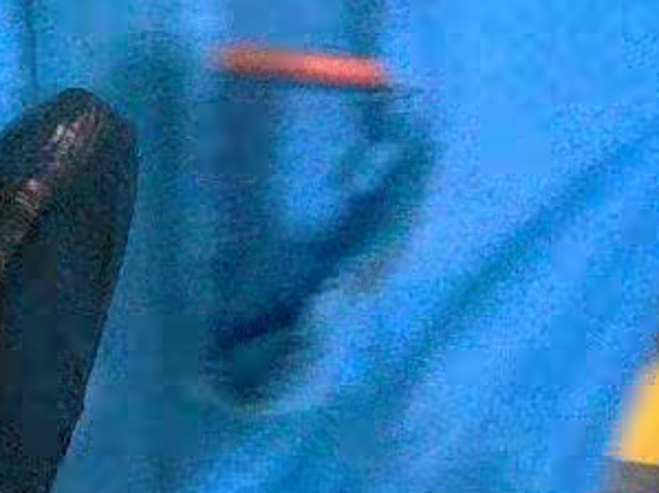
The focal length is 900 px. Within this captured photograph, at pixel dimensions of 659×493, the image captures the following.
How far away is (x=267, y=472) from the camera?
0.167 metres

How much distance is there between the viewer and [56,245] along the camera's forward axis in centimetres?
7.9

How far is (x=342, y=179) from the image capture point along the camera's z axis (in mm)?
158

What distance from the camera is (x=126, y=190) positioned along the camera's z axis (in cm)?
10.4

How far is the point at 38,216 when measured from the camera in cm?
7.6

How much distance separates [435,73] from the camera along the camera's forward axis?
0.168m

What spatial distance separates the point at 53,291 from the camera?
7.9 centimetres

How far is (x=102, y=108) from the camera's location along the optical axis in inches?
3.80

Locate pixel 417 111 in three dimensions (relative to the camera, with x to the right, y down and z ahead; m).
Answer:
(0.016, -0.026, 0.166)

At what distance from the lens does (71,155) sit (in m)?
0.084

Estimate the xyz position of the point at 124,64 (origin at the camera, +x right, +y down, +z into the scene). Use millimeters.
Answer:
(-32, -29, 138)

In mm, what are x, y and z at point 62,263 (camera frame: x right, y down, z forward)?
(-24, 1, 82)
